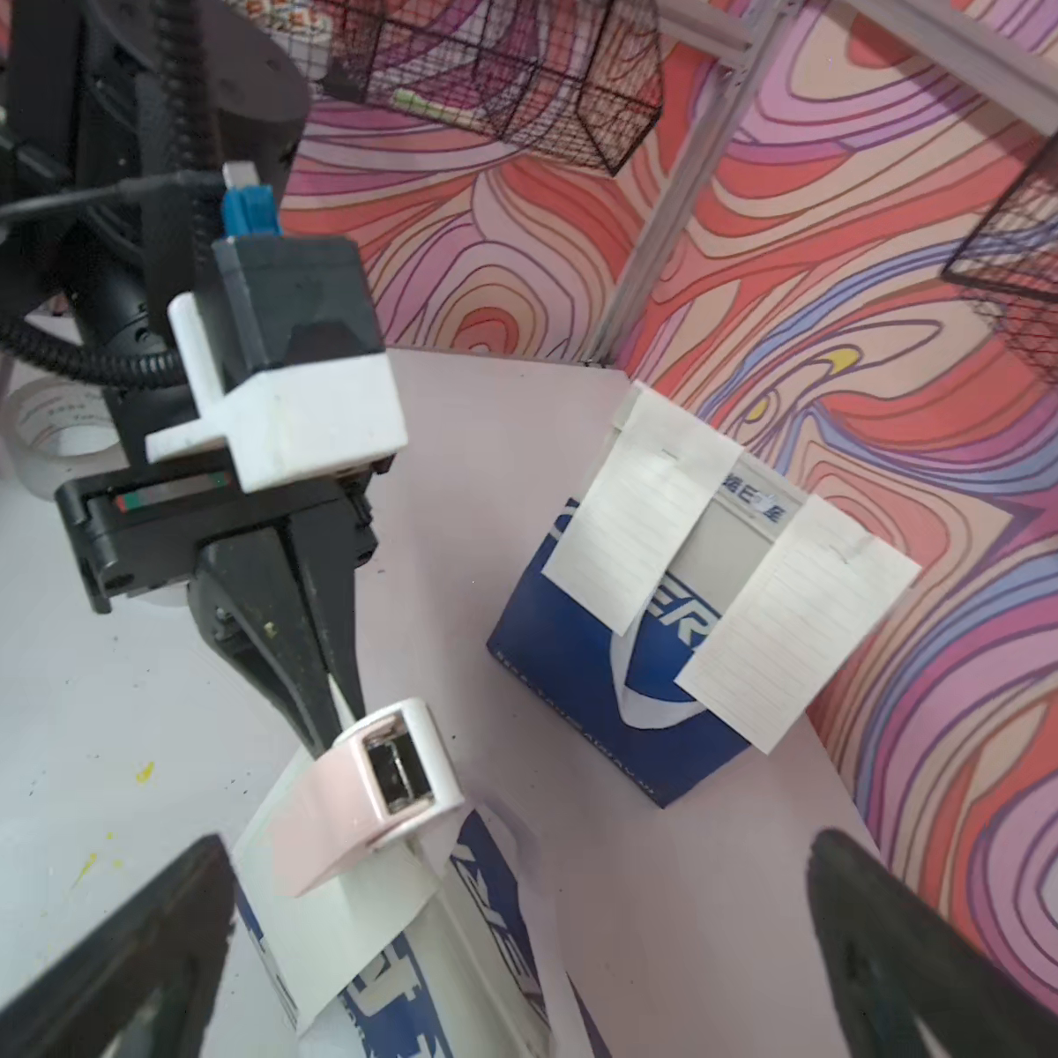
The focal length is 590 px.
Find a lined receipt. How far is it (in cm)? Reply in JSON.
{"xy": [670, 460], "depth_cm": 38.4}
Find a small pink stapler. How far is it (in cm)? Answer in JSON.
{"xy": [376, 787], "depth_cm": 13.7}
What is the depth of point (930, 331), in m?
0.524
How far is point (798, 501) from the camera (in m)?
0.367
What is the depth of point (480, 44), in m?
0.562
